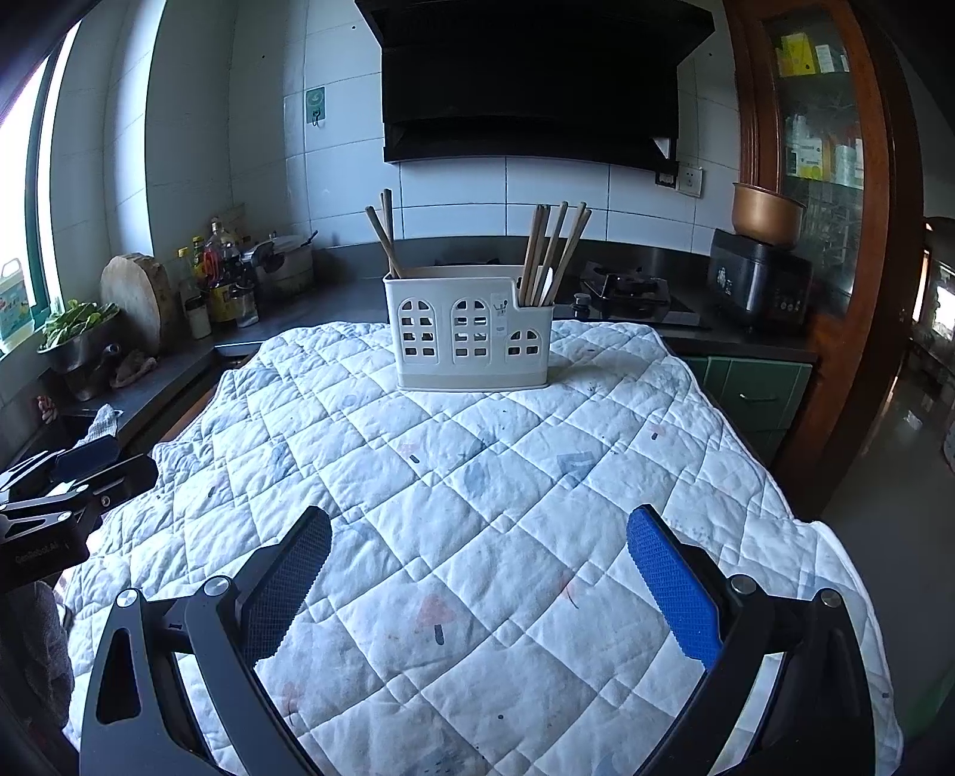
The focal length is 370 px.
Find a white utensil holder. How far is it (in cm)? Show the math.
Position in the image: (462, 332)
Opposite edges: (392, 331), (550, 325)
Apparent span = sqrt((550 - 392)**2 + (331 - 325)**2) = 158 px
Actual span ~ 18.7 cm
Depth = focal length * actual span / apparent span = 370 * 18.7 / 158 = 43.8 cm
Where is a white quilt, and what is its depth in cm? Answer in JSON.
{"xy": [482, 626], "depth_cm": 20.9}
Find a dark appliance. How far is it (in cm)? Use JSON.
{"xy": [761, 284], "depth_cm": 66.9}
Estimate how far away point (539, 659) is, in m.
0.186
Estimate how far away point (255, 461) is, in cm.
34.5
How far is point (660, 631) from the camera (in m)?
0.191
